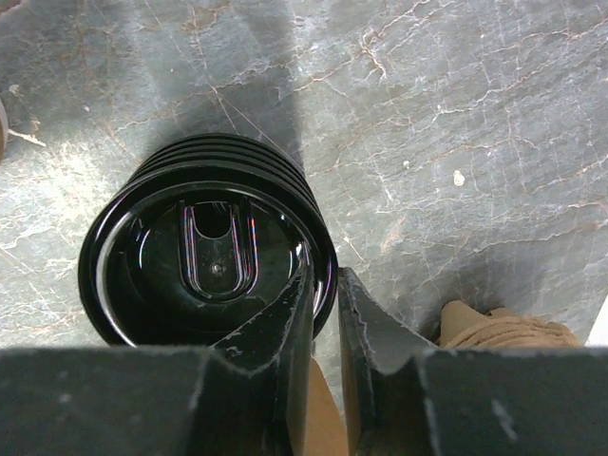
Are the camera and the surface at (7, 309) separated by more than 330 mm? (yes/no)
No
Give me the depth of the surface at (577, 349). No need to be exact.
About 33 mm from the camera.
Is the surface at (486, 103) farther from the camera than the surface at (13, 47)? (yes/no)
Yes
